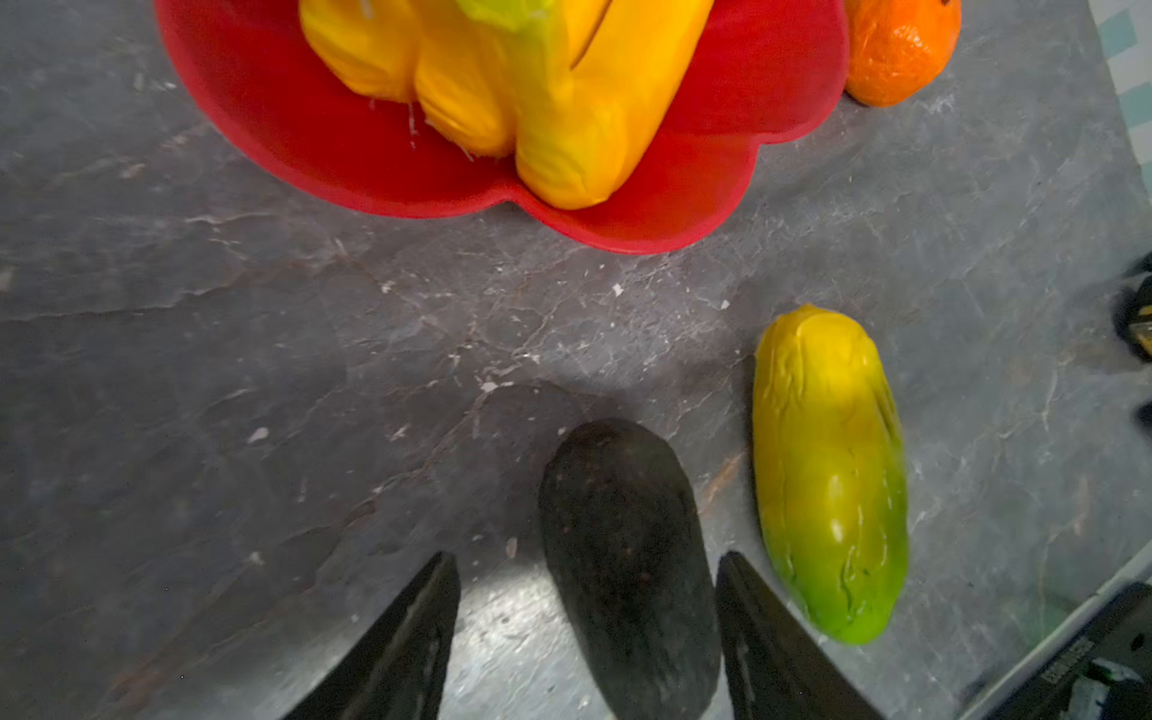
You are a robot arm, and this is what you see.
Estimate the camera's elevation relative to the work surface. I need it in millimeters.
153 mm

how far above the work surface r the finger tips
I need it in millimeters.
58 mm

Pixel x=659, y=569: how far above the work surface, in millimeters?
47 mm

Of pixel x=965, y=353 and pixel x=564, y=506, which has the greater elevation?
Pixel x=564, y=506

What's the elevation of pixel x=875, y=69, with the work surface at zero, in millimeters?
21 mm

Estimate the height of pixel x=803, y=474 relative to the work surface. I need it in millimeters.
34 mm

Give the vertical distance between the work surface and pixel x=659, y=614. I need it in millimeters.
47 mm

